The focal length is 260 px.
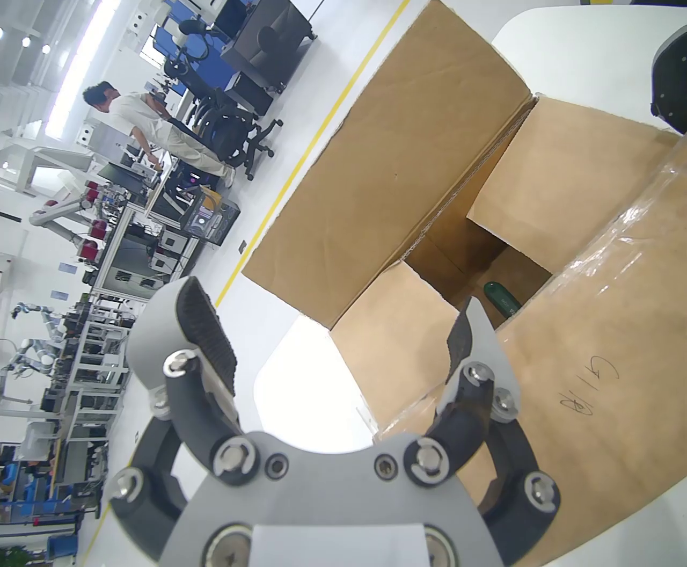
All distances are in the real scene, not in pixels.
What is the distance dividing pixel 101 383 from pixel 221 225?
322.3 cm

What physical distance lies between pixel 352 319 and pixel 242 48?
11.335ft

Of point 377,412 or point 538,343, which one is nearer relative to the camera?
point 538,343

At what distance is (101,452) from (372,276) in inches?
211.21

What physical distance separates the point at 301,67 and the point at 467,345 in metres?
3.524

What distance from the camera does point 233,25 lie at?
8.238 feet

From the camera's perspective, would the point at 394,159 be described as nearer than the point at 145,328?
No

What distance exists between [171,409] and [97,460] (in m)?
5.448

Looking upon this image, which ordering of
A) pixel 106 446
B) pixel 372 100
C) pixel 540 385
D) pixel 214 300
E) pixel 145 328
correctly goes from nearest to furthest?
pixel 145 328 < pixel 540 385 < pixel 372 100 < pixel 214 300 < pixel 106 446

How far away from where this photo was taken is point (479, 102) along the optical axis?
0.714 ft

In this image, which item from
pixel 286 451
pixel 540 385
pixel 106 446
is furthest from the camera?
pixel 106 446

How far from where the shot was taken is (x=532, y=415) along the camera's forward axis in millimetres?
160

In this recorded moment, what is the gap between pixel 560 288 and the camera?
6.47 inches

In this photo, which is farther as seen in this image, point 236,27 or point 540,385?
point 236,27

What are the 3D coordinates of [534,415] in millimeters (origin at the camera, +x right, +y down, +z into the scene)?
(130, 84, 159)

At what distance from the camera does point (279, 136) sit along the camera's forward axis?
252.2 cm

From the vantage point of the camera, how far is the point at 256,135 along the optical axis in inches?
101.64

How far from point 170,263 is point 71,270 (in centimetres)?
340.1

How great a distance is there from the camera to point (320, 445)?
460 millimetres

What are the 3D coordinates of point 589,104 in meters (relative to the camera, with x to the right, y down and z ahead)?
(0.350, -0.250, 0.314)

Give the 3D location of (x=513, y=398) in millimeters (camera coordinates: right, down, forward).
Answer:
(60, 38, 82)

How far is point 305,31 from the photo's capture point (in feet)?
8.544

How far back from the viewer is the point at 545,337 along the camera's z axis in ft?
0.543
